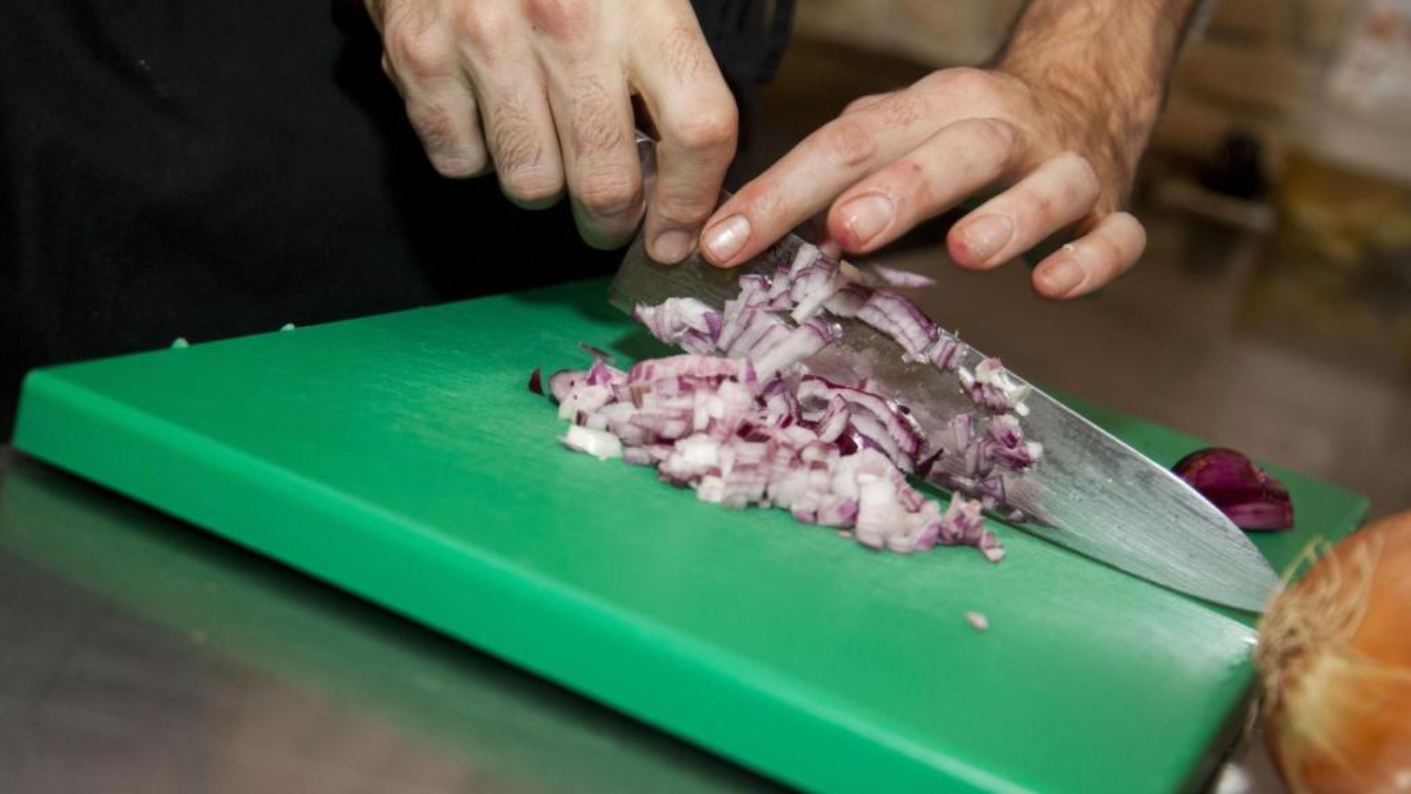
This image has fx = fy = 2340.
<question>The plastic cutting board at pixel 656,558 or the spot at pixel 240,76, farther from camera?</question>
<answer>the spot at pixel 240,76</answer>
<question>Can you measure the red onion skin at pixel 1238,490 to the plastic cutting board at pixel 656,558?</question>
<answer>214 millimeters</answer>
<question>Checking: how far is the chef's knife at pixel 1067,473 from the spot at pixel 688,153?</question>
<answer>140 millimeters</answer>
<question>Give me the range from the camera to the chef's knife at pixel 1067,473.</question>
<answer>661 millimeters</answer>
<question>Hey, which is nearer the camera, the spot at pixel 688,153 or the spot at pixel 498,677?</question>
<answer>the spot at pixel 498,677</answer>
